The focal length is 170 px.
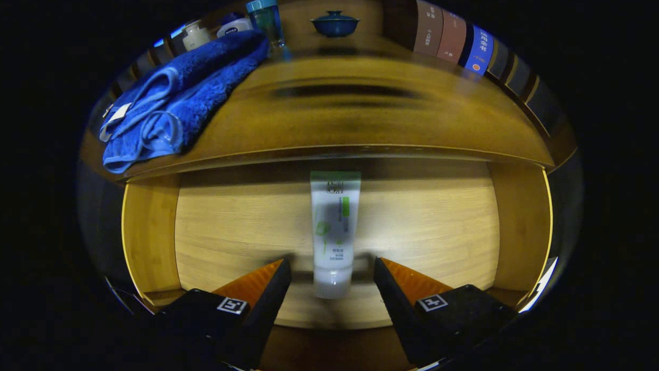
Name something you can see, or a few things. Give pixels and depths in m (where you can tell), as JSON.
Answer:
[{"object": "countertop", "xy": [359, 122], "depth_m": 0.077}, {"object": "folded blue towel", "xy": [178, 96]}, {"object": "white bottle", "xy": [195, 36]}, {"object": "teal-capped glass bottle", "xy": [267, 18]}, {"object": "small jar", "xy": [232, 26]}, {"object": "blue lidded bowl", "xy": [334, 23]}]

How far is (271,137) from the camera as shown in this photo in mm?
77

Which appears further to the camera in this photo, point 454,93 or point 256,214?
point 256,214

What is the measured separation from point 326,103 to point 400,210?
153mm

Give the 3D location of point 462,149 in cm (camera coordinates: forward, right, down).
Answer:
(7.0, 6.9, -2.2)

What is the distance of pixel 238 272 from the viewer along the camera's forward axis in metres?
0.168

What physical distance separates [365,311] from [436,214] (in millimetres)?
157

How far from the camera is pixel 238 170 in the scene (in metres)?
0.209

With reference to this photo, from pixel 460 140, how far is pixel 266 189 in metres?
0.195

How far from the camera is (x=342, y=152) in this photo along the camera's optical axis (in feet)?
0.250

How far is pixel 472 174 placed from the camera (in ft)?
0.627

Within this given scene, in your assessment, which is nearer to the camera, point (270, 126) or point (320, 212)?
point (270, 126)

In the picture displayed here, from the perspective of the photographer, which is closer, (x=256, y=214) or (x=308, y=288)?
(x=308, y=288)

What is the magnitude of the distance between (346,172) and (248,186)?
121 millimetres

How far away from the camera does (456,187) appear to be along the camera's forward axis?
7.36 inches

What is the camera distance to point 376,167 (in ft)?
0.656

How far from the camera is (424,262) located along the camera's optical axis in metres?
0.163

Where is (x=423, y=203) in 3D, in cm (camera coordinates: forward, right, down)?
(18.4, 11.1, 2.3)
